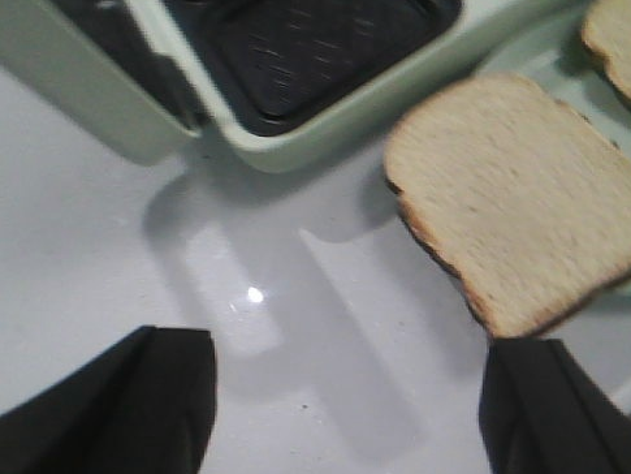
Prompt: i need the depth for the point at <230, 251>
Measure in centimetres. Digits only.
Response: 38.3

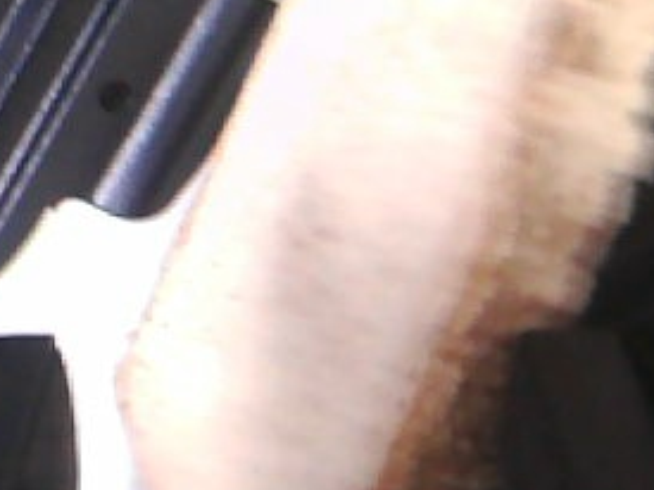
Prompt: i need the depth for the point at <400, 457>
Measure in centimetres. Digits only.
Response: 11.9

